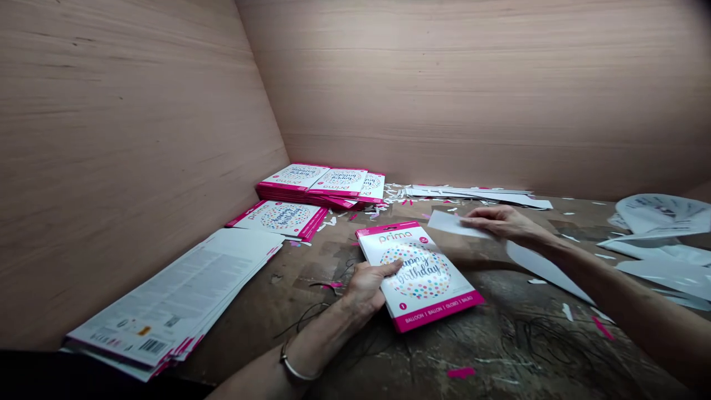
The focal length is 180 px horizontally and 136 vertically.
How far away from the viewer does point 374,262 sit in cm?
29.1

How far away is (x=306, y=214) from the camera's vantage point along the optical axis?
0.457 metres

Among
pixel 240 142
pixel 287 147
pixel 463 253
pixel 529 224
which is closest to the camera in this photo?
pixel 529 224

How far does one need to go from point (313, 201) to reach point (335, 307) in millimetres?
336

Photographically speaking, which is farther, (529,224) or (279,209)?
(279,209)

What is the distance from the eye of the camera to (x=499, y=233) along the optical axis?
9.78 inches

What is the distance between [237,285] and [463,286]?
35.4 centimetres

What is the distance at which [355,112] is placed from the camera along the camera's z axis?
1.513ft

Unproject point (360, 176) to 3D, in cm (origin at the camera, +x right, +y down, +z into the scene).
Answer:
(1.5, -9.6, 53.9)

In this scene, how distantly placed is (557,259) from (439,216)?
0.160 meters

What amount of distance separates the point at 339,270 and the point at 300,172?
1.275ft

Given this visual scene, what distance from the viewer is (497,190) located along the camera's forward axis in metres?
0.553

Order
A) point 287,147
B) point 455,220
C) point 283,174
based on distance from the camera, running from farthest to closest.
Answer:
point 287,147 → point 283,174 → point 455,220

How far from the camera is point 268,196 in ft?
1.663

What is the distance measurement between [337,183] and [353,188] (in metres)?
0.057

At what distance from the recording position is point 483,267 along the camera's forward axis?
0.324 metres

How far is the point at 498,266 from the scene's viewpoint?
323mm

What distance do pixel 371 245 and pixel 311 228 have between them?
16.6 centimetres

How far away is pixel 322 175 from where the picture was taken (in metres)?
0.543

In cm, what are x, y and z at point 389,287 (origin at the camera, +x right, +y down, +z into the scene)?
(5.1, 17.2, 25.9)

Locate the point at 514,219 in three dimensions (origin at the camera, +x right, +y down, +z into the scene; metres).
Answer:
(0.229, 0.037, 0.239)
